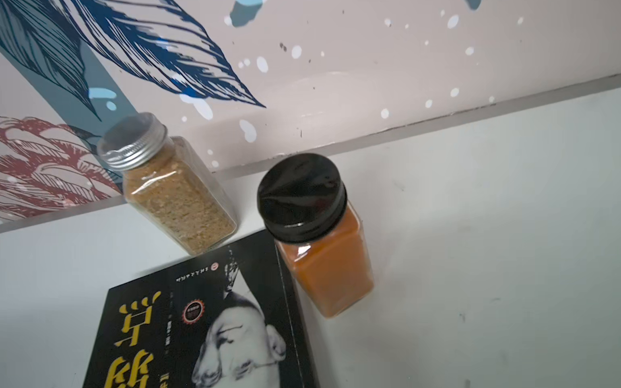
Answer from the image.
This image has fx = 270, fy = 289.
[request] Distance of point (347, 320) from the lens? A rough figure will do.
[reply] 8in.
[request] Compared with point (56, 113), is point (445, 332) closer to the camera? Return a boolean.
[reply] True
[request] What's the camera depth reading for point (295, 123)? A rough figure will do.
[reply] Approximately 14in.
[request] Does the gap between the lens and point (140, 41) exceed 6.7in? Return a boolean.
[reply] True
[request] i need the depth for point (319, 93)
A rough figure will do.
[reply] Around 13in.
